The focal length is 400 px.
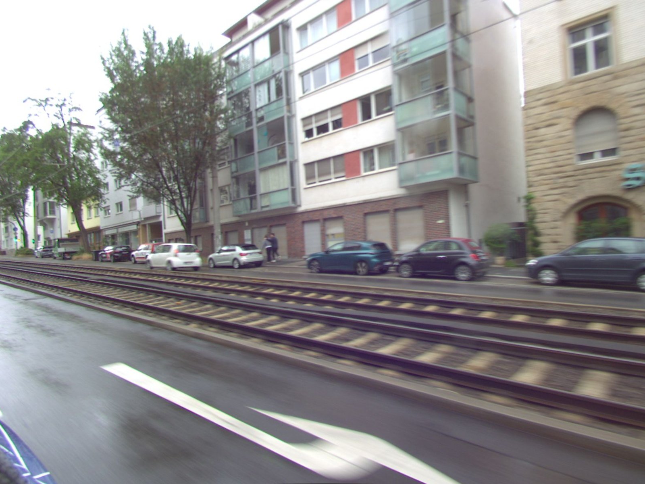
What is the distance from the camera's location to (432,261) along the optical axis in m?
14.7

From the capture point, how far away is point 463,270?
546 inches

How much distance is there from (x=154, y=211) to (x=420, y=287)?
108 feet

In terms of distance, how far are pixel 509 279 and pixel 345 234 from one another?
1063 centimetres

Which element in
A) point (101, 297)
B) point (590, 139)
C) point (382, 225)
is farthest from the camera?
point (382, 225)

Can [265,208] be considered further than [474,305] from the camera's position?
Yes

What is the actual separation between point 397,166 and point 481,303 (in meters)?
11.9

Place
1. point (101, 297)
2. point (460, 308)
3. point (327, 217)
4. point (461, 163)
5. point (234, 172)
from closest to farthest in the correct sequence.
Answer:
point (460, 308) < point (101, 297) < point (461, 163) < point (327, 217) < point (234, 172)

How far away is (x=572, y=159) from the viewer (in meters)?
15.5

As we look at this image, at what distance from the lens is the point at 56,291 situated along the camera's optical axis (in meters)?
14.7

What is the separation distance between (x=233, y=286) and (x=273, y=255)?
10.4 m

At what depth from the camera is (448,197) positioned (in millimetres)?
19200

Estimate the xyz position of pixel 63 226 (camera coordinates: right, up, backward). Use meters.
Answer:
(-39.08, 2.31, -61.22)

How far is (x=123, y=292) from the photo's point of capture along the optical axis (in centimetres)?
1440

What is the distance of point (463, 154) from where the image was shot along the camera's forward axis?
61.4 feet

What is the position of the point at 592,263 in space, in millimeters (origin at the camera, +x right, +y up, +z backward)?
(7663, -609, -11321)

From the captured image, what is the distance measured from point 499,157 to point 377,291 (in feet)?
57.8

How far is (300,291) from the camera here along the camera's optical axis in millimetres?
12567

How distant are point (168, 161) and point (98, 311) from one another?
1889 centimetres

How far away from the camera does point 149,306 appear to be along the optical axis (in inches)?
441

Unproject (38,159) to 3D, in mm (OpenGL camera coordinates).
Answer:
(-24949, 7040, -35619)

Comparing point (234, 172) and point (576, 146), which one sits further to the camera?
point (234, 172)

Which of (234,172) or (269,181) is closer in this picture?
(269,181)
